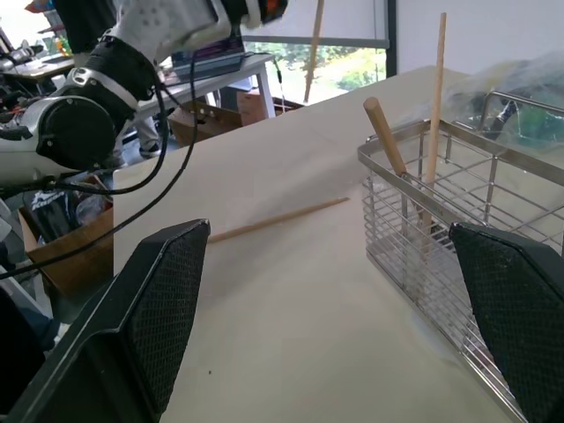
Calculate the distance from the surface at <469, 85> to the stubby wooden stick at <388, 136>. 471 millimetres.
how far the surface at <471, 105> from the surface at <35, 173> 567 millimetres.
From where this photo was taken, how far away is the stubby wooden stick at <388, 136>? 198 millimetres.
Between the surface at <380, 257> and the surface at <78, 97>, which is nearer the lens? The surface at <78, 97>.
